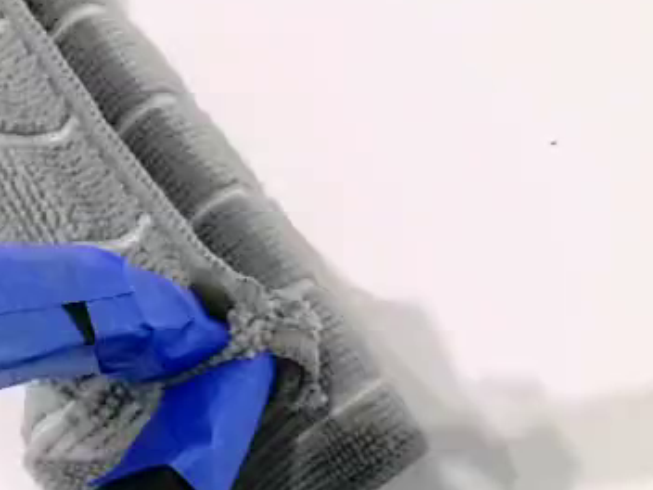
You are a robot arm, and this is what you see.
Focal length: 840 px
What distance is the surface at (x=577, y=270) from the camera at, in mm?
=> 163 millimetres
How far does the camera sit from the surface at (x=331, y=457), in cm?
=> 15.9 centimetres
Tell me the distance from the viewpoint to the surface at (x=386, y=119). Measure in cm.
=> 17.3 centimetres
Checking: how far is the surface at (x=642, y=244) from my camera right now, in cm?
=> 15.8 centimetres
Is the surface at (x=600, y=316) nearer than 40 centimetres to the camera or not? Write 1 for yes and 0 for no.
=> 1
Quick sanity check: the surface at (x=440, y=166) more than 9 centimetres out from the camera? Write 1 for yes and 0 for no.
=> 1
